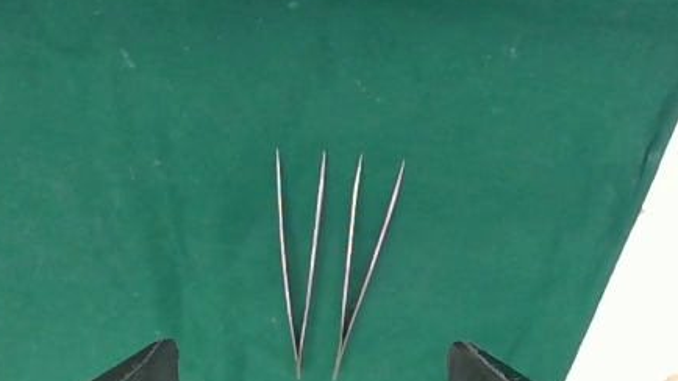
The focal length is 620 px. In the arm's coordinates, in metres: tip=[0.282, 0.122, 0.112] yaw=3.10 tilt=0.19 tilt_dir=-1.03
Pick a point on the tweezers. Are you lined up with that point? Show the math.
Tweezers: pixel (347, 277)
Going straight down, the gripper lands at: (342, 146)
Offset right in the image ≈ 0.004 m
Offset up in the image ≈ -0.064 m
Image right, in the arm's axes = (cos(yaw), sin(yaw)) = (cos(3.10), sin(3.10)) = (-0.999, 0.042)
Image up, in the arm's axes = (-sin(yaw), cos(yaw)) = (-0.042, -0.999)
Move = offset right × image right + offset up × image up = 0.004 × (-0.999, 0.042) + (-0.064) × (-0.042, -0.999) = (-0.001, 0.064) m
Target = tip + move = (0.282, 0.122) + (-0.001, 0.064) = (0.281, 0.186) m
Distance to move = √((-0.001)² + 0.064²) = 0.064 m
Lined up (within 0.02 m)? 0.064 ≥ 0.02, so no
